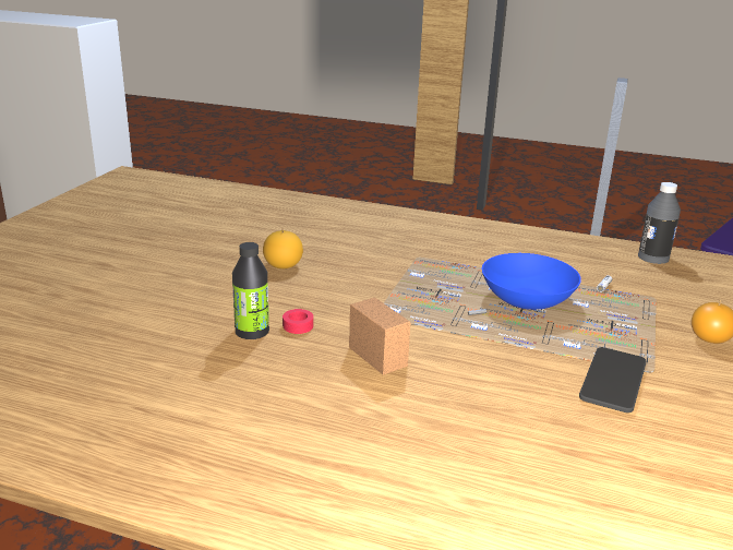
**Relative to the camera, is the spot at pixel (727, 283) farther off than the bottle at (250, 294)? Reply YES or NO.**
YES

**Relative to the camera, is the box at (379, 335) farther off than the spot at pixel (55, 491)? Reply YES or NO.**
YES

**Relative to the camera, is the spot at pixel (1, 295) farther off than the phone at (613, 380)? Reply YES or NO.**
YES

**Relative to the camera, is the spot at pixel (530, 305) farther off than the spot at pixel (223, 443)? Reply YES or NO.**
YES

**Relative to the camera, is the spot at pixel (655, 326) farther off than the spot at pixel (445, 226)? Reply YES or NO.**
NO

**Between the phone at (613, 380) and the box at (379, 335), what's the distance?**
1.2 ft

